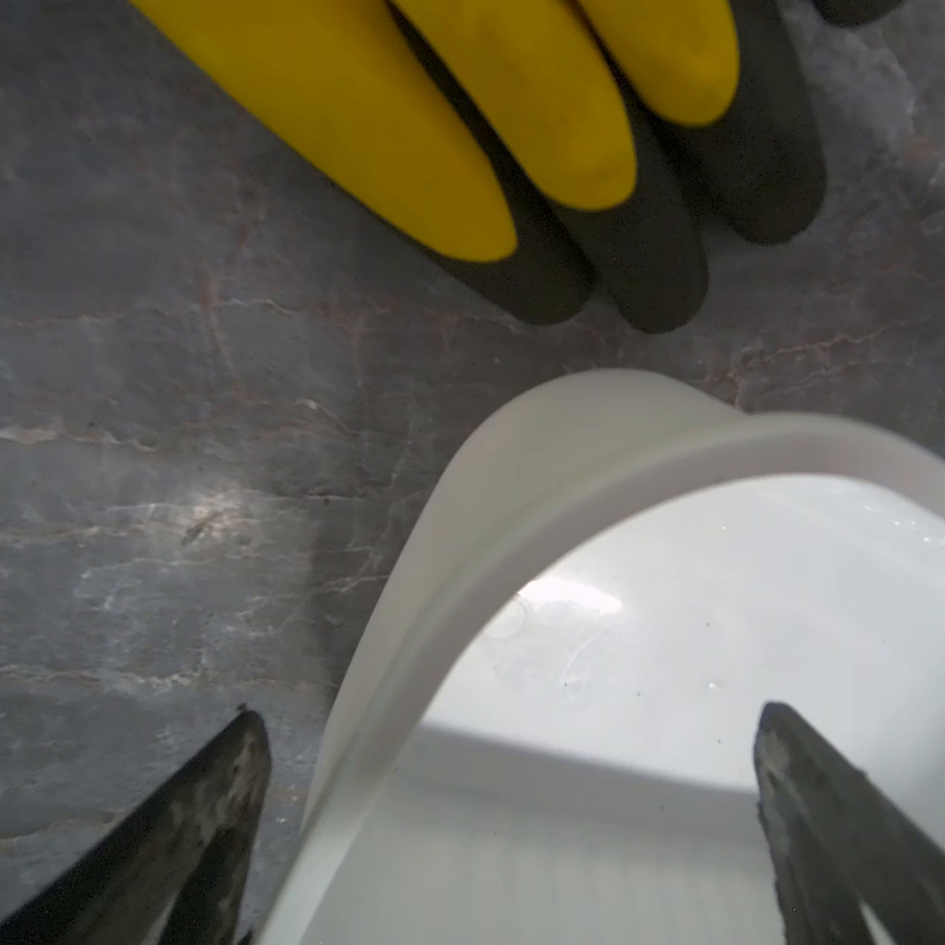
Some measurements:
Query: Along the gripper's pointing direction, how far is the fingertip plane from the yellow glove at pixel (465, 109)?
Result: 0.030 m ahead.
